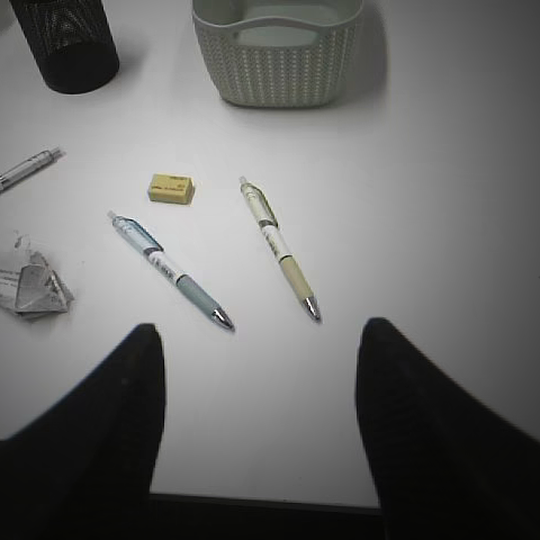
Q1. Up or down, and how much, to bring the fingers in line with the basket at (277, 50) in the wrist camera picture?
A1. Up 1.4 inches.

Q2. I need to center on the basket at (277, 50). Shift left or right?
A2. Right.

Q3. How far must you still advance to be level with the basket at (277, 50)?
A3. 14.8 inches.

